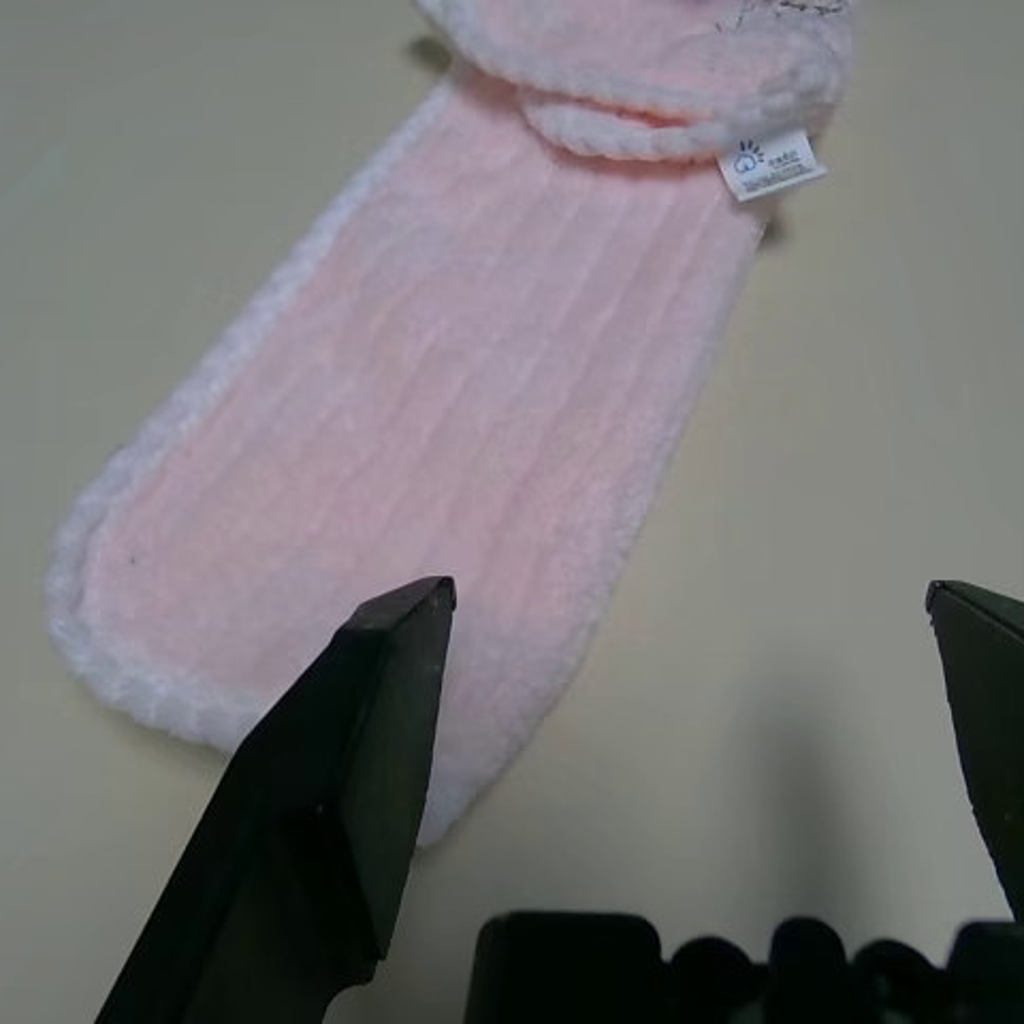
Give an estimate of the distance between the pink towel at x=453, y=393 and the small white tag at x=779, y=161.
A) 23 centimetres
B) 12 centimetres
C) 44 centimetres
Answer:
B
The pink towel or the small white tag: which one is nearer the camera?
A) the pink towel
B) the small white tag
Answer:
A
